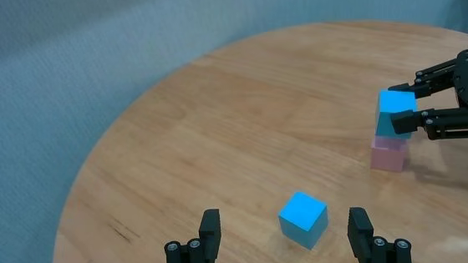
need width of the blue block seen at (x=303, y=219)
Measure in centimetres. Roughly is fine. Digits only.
4
